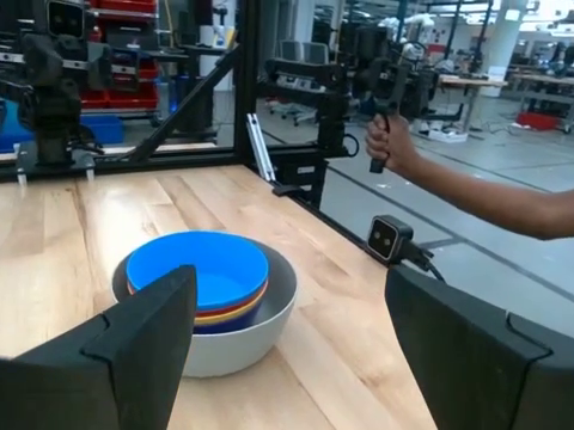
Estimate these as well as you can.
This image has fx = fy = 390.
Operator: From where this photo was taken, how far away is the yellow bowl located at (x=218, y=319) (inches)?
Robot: 11.0 in.
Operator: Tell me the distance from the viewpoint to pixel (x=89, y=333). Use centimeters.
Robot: 6.5 cm.
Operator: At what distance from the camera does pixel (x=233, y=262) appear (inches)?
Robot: 14.0 in.
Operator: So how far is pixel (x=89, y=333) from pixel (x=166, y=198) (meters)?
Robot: 0.587 m.
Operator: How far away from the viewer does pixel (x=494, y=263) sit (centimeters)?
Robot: 243.6 cm.
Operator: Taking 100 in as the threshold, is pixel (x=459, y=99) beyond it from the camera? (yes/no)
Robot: Yes.
